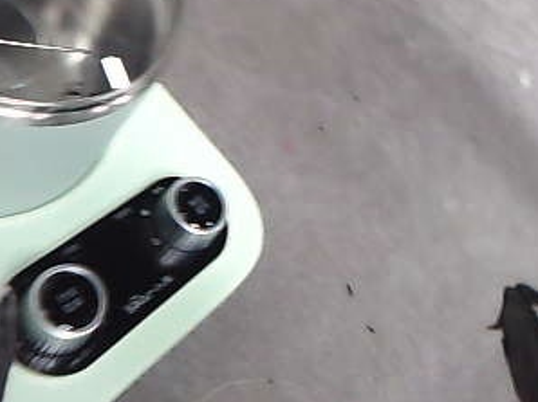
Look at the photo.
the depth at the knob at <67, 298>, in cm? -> 34.9
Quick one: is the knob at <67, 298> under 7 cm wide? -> yes
